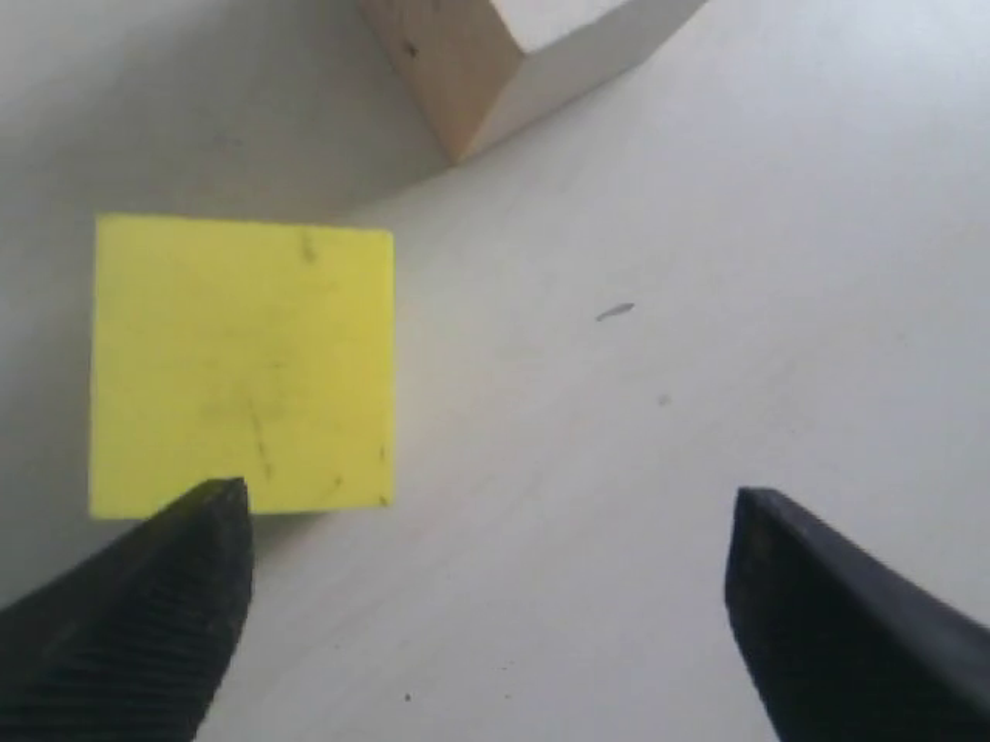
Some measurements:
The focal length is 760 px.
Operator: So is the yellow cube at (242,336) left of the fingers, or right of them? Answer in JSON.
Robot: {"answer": "left"}
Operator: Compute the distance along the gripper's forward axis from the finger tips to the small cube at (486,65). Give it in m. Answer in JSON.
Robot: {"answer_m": 0.082}
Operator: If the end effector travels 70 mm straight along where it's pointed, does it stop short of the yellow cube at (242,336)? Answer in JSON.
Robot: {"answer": false}
